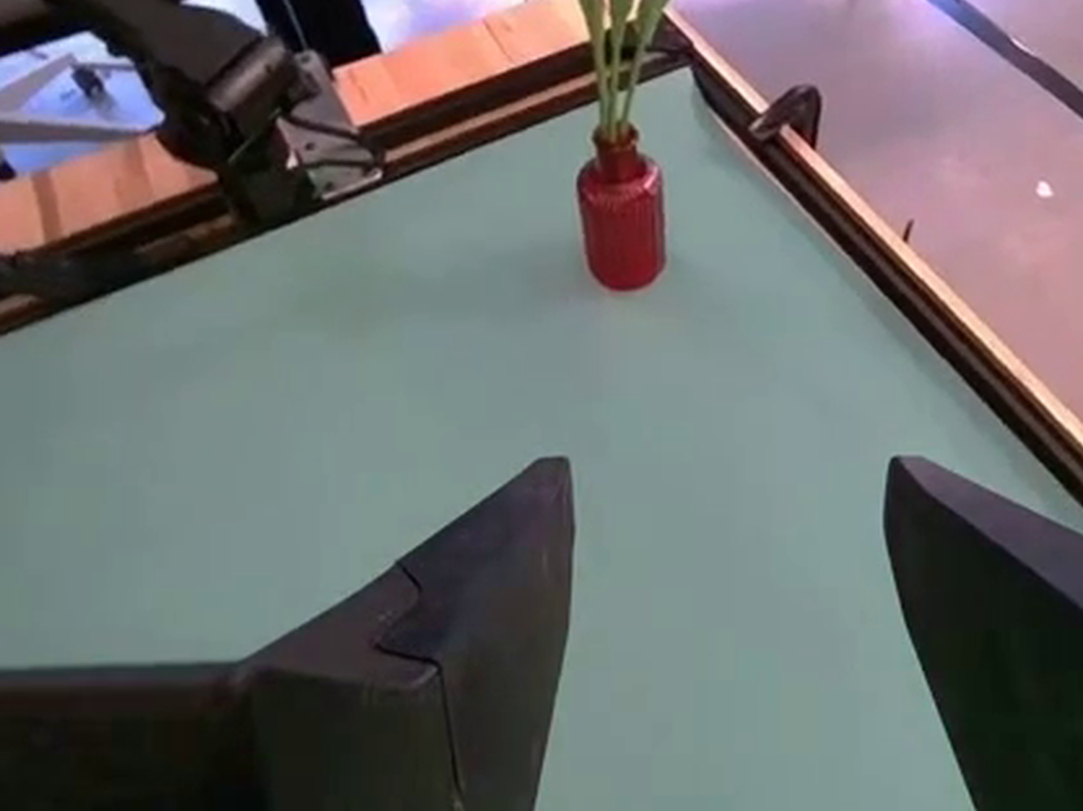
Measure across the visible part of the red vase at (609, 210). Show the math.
Real size: about 5.5 cm
Opposite edges: (581, 212), (661, 207)
Size in pixels = sqrt((661 - 581)^2 + (212 - 207)^2) = 80 px
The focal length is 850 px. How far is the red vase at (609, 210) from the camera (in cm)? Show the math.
Depth = focal length * real size / size in pixels = 850 * 5.5 / 80 = 58.4 cm
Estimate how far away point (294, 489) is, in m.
0.541
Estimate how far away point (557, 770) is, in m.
0.447
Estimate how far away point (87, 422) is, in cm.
56.7
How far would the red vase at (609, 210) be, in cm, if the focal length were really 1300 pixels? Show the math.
Depth = focal length * real size / size in pixels = 1300 * 5.5 / 80 = 89.4 cm
